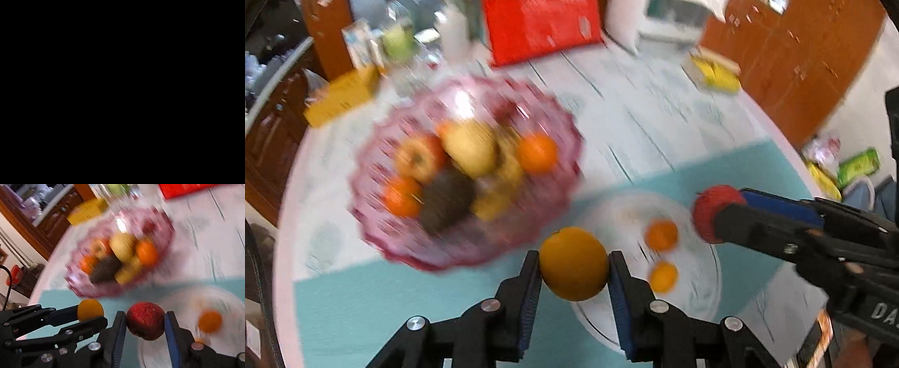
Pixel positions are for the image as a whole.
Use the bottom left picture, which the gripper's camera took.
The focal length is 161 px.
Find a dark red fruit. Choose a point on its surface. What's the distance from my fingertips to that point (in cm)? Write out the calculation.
Where the fingertips would meet: pixel (146, 317), depth ≈ 12.9 cm
Dark red fruit: pixel (146, 320), depth ≈ 11.6 cm
Forward = object depth − fingertip depth = 11.6 − 12.9 = -1.3 cm
Right of the fingertips ≈ 0.0 cm
Down from the fingertips ≈ -0.1 cm
Total distance = √(forward² + right² + down²) = √((-1.3)² + 0.0² + (-0.1)²) = 1.3 cm
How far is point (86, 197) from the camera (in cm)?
76.6
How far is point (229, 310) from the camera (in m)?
0.244
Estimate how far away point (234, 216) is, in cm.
36.2
